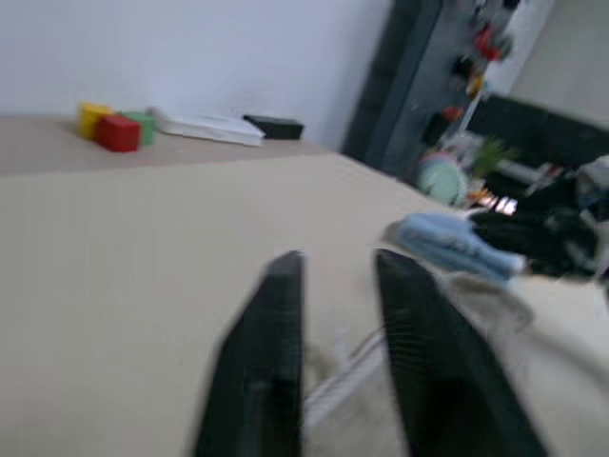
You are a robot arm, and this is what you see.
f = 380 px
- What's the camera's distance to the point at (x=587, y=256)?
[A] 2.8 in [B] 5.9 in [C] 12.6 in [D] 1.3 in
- C
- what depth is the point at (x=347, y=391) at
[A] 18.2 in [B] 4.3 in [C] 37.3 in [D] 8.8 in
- D
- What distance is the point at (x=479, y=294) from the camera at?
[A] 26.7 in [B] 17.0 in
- B
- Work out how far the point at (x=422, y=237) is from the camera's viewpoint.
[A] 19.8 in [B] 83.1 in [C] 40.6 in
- A
